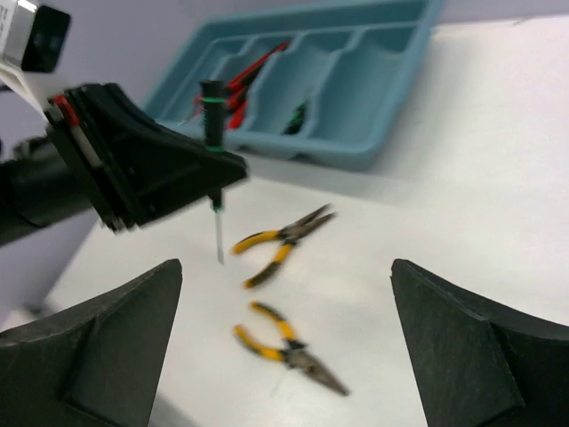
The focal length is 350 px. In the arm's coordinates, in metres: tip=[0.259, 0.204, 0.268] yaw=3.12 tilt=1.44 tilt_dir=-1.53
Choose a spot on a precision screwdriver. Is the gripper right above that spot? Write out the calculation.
Precision screwdriver: pixel (210, 126)
Going straight down, the gripper lands at: (401, 372)
Gap right in the picture ≈ -0.066 m
Gap up in the picture ≈ 0.134 m
Picture right, in the arm's axes = (cos(yaw), sin(yaw)) = (cos(3.12), sin(3.12)) = (-1.000, 0.022)
Picture up, in the arm's axes = (-sin(yaw), cos(yaw)) = (-0.022, -1.000)
Move = gap right · picture right + gap up · picture up = -0.066 · (-1.000, 0.022) + 0.134 · (-0.022, -1.000) = (0.063, -0.135) m
New position = tip + move = (0.259, 0.204) + (0.063, -0.135) = (0.322, 0.069) m
Distance to move = √(0.063² + (-0.135)²) = 0.149 m
Lined up (within 0.02 m)? 0.149 ≥ 0.02, so no
